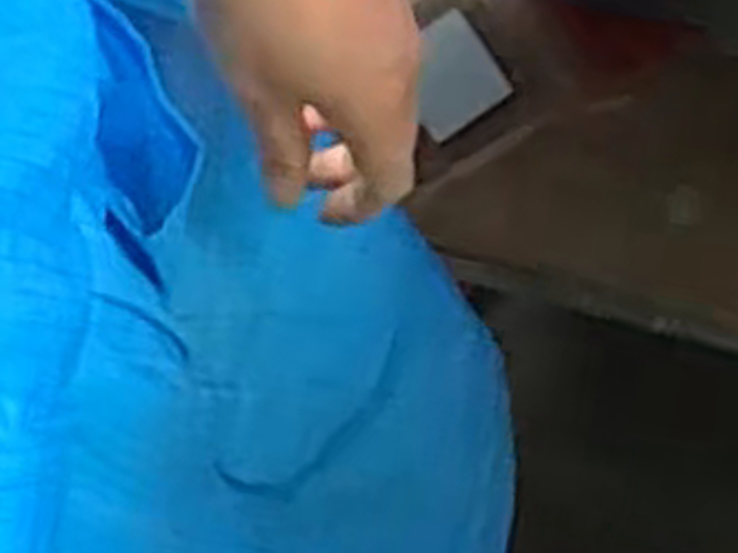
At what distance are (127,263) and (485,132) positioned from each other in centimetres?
60.7

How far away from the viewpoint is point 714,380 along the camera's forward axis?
4.383 feet

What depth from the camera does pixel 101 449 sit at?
1.527ft

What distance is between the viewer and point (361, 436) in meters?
0.731

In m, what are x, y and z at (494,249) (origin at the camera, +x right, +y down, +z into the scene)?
(0.084, -0.017, 1.037)

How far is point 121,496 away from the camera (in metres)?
0.483

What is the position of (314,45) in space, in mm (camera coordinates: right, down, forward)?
(-16, -74, 519)

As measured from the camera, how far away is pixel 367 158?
1.850 feet

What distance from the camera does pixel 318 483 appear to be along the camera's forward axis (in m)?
0.710

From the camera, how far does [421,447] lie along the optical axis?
76.5cm

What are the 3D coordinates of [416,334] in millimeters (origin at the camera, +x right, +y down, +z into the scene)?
(24, 28, 760)

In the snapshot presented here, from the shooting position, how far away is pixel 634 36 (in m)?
1.034

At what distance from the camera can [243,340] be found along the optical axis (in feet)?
2.168
